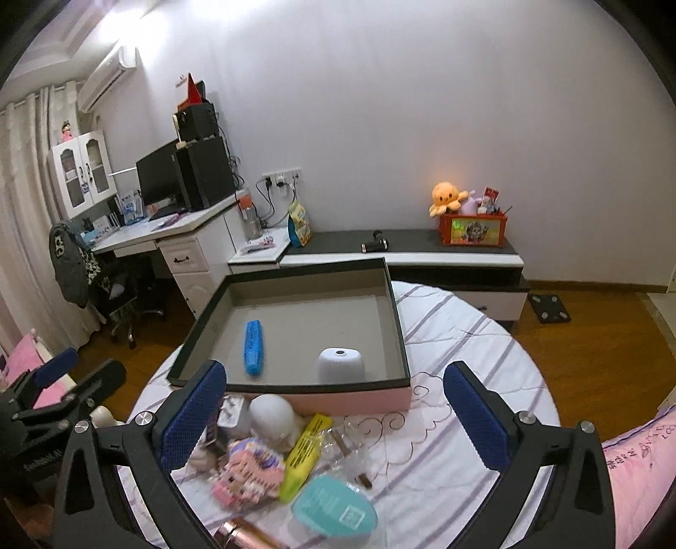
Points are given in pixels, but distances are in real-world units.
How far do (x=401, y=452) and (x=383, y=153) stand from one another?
4.234 ft

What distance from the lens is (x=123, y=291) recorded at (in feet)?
4.513

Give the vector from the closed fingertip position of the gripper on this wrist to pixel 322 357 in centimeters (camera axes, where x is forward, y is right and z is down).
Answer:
(12.9, -1.2, 3.2)

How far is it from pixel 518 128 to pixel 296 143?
1194 millimetres

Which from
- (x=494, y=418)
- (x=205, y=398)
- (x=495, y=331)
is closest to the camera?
(x=494, y=418)

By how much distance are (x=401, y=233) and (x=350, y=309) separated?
103.4cm

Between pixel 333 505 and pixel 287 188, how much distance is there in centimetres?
144.9

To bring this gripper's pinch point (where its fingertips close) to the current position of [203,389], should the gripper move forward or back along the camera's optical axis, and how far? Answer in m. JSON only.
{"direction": "back", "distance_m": 0.043}

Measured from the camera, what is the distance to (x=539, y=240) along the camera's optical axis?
3.839 feet

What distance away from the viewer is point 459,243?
1.129 metres

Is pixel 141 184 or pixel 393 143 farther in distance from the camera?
pixel 141 184

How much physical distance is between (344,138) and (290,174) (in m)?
0.360

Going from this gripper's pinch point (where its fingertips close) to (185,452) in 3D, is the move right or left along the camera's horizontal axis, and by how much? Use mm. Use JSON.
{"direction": "left", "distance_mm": 51}

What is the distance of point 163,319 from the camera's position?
5.583ft

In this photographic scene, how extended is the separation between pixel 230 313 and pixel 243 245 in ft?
3.578

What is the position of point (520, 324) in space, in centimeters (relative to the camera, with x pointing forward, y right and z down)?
(115.0, 102.7, 18.8)

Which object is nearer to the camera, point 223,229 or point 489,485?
point 489,485

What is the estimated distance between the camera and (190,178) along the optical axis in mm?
1099

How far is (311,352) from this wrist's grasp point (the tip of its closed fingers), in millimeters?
215

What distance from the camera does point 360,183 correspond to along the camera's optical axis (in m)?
1.286

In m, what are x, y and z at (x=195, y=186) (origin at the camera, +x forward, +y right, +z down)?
(1.123, -0.698, -0.528)

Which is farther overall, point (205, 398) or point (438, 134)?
point (438, 134)

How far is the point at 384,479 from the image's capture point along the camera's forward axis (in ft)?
0.621

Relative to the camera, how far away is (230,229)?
1.307 meters

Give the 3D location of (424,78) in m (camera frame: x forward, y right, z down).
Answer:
(0.885, 0.439, -1.014)

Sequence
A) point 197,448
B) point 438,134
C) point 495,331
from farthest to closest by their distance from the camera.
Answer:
point 438,134, point 495,331, point 197,448

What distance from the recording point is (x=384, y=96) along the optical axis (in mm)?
991
